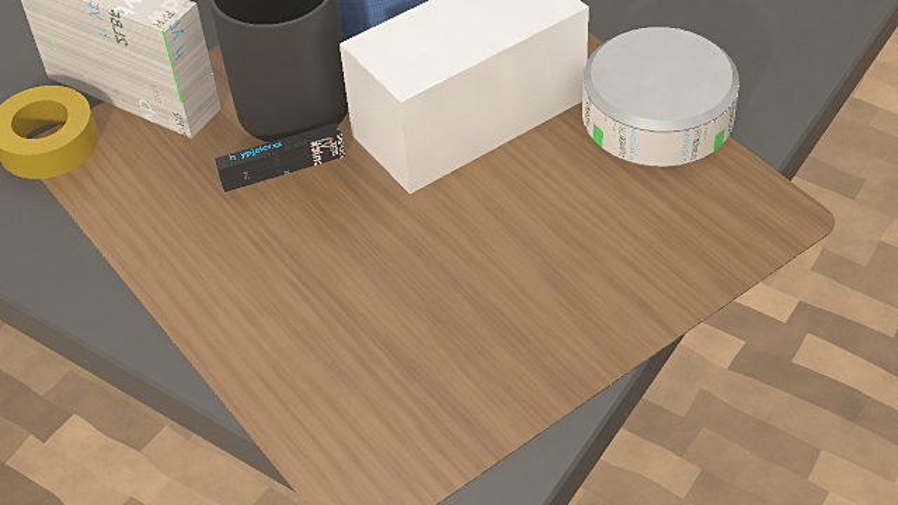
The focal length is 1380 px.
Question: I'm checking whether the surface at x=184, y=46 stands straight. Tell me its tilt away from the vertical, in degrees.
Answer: 0 degrees

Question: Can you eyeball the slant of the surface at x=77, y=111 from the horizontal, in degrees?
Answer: 0 degrees

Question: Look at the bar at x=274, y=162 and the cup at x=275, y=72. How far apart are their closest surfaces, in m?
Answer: 0.010 metres

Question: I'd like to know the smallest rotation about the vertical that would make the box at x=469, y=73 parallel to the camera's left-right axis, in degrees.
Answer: 35 degrees

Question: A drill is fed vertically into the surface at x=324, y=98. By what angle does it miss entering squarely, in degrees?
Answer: 89 degrees

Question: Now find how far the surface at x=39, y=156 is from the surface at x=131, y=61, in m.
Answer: 0.073 metres

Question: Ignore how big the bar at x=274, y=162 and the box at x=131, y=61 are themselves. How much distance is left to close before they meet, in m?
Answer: 0.039 metres

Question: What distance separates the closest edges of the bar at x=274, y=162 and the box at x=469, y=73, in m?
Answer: 0.010 metres

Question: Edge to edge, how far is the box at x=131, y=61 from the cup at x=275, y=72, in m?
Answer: 0.008 metres

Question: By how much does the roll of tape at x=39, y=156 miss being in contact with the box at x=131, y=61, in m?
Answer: 0.014 metres

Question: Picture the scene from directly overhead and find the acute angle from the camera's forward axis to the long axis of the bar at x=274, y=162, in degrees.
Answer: 72 degrees

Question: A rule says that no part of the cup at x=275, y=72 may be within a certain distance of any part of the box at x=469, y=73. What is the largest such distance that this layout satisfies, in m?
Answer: 0.011 metres

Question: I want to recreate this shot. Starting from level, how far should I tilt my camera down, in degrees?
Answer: 49 degrees

